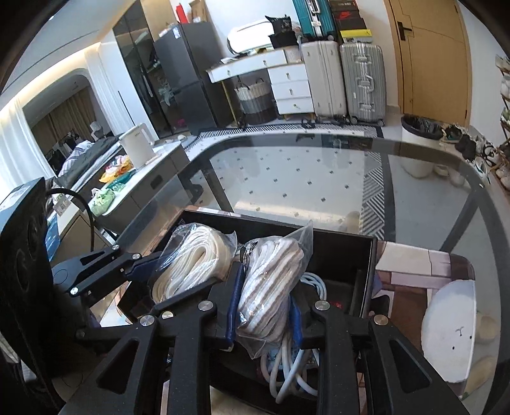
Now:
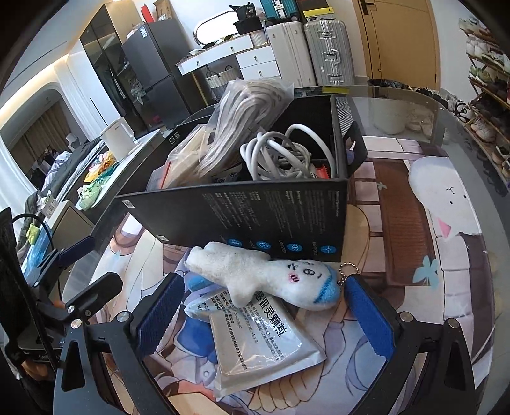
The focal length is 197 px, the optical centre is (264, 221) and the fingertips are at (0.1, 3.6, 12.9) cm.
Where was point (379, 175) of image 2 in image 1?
[394, 310]
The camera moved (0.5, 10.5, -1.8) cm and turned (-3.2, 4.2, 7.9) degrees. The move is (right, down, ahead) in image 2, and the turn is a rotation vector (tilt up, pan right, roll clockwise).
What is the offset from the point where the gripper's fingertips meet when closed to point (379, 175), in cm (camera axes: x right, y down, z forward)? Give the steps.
In image 1: (394, 310)
Lens distortion: too large to triangulate
Depth ≈ 16.6 cm
Right of the camera ≈ 11.3 cm
Down from the camera ≈ -4.6 cm
Offset = (right, down, depth) - fingertips = (11.3, -4.6, 16.6) - (0.1, 3.6, 12.9) = (11.2, -8.2, 3.7) cm
Between the fingers? no
